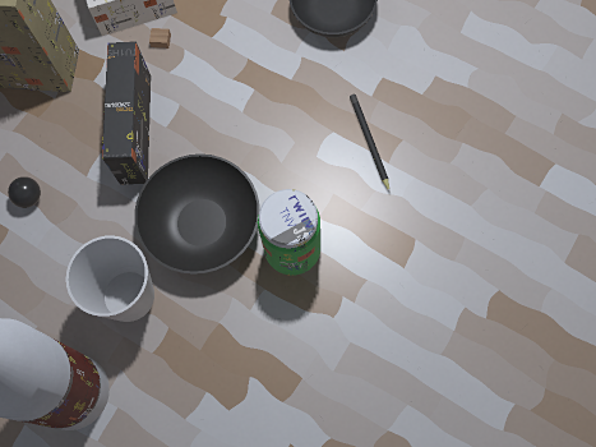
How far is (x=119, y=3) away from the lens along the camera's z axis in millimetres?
1049

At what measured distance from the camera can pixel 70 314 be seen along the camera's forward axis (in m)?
0.988

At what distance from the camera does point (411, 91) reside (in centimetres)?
106.4

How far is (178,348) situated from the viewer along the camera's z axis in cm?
97.2

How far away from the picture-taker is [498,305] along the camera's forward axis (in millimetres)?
975

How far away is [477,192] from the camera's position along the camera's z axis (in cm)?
101.9

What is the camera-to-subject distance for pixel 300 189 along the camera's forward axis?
1.028 metres

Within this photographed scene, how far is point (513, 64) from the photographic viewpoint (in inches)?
42.18

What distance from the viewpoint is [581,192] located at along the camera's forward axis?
101.5 cm
